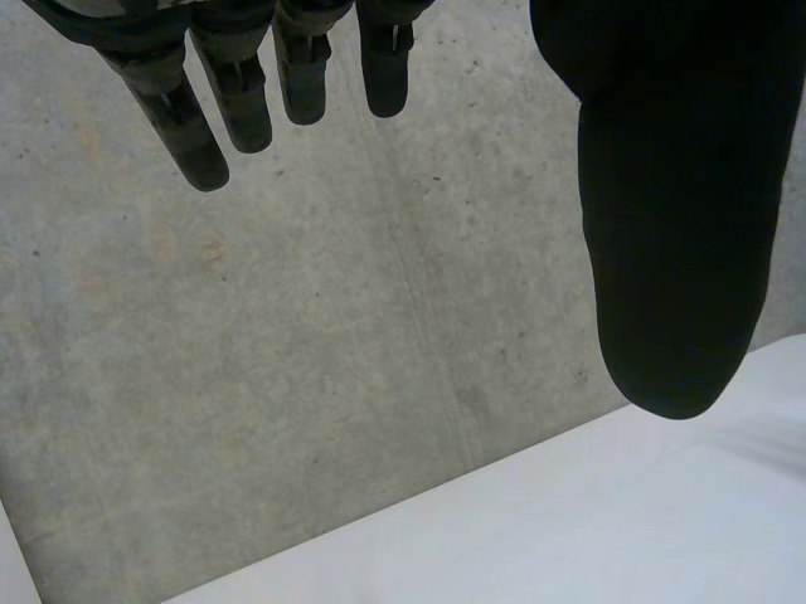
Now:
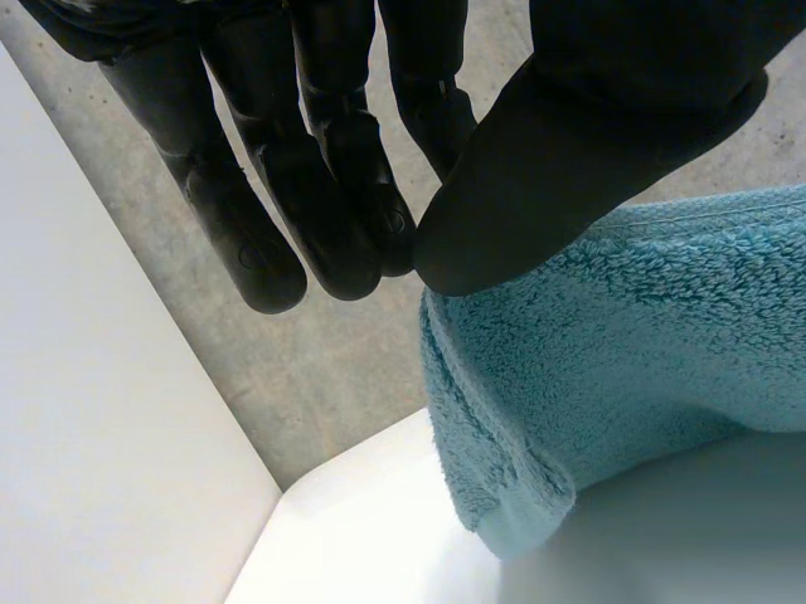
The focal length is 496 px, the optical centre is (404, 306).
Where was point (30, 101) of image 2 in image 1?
out of view
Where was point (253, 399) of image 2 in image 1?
[57, 543]
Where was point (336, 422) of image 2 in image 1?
[147, 575]
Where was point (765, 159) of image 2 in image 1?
[565, 388]
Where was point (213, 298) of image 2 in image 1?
[38, 431]
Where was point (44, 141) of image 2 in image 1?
out of view
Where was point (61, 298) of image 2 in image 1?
out of view
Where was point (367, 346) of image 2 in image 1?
[197, 501]
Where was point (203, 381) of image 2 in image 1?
out of view
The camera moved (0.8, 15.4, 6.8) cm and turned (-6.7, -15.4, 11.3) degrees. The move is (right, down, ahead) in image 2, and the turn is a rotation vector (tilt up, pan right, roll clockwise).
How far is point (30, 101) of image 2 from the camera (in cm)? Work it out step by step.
In image 1: out of view, so can't triangulate
Depth ≈ 60.3 cm
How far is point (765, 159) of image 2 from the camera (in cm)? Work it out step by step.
In image 1: (565, 388)
Lens distortion: small
With the camera's turn undone = (565, 388) rotated by (6.7, 15.4, -11.3) degrees = (737, 285)
Shift in y = 285 - 159 = 126 px
Pixels from centre = 285 - 306 = -21 px
Depth = (focal length · move down - pixels from centre · move ahead) / shift = (496 · 15.4 - (-21) · 6.8) / 126 = (7638.4 - (-142.8)) / 126 = 7781.2 / 126 = 61.8 cm
